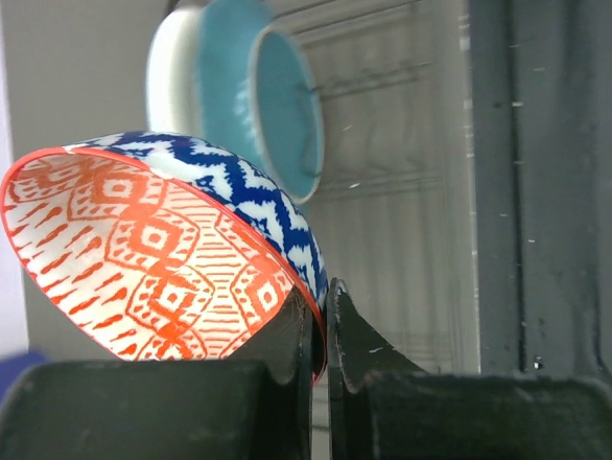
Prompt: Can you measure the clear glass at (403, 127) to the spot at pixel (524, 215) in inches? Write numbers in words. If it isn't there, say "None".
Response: None

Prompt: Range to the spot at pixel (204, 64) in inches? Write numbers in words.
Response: ten inches

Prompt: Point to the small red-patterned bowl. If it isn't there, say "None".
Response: (157, 258)

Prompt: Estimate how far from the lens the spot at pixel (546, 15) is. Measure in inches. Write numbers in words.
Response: fourteen inches

